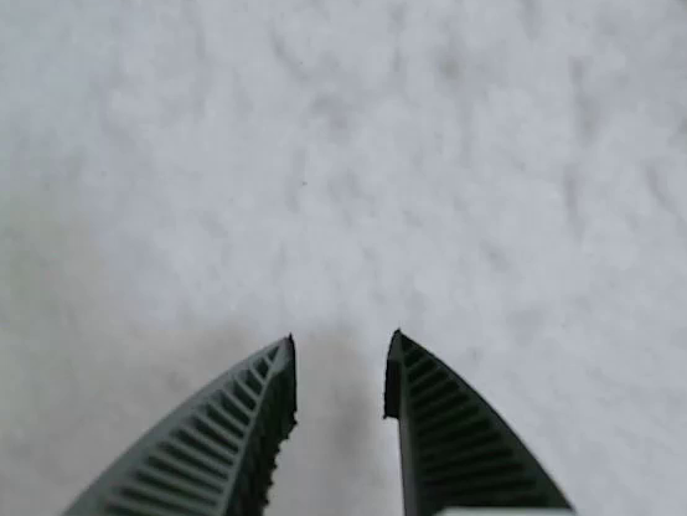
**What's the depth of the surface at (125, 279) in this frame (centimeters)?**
16.7cm

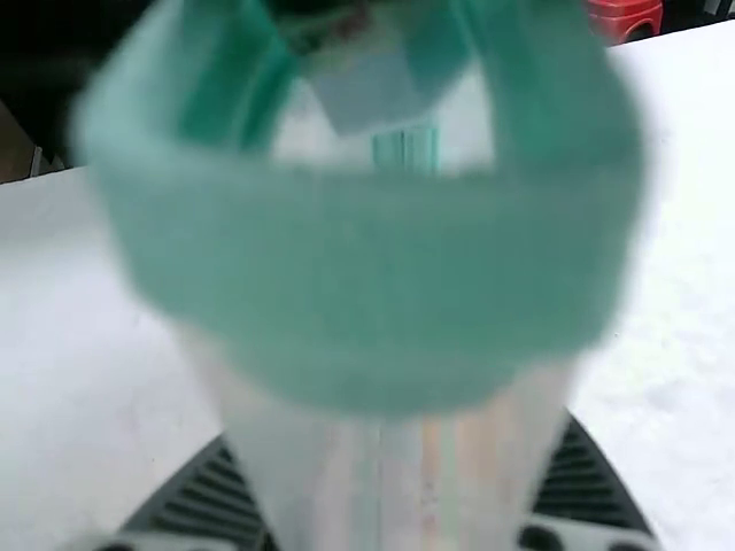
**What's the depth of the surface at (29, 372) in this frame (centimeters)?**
27.9cm

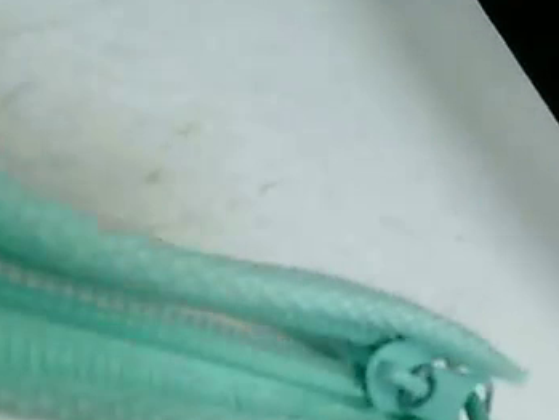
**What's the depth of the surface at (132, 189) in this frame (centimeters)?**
29.7cm

